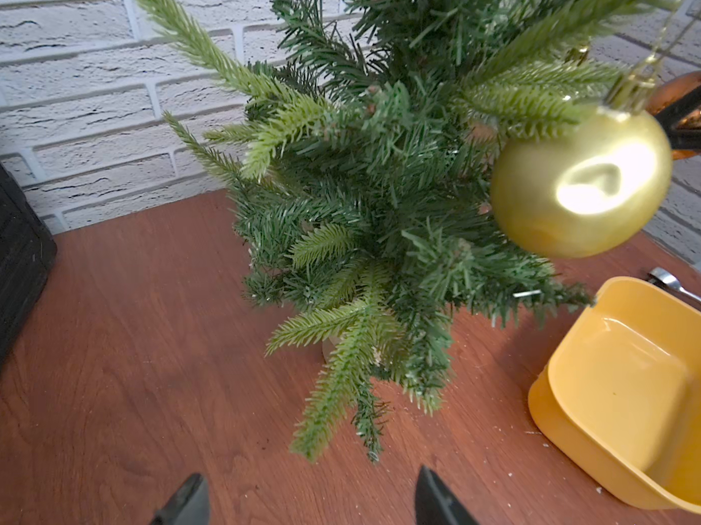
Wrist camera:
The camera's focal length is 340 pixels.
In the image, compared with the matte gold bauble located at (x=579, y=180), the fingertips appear lower.
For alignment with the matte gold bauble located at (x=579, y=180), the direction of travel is right.
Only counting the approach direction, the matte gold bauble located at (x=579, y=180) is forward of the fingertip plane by 2.4 inches.
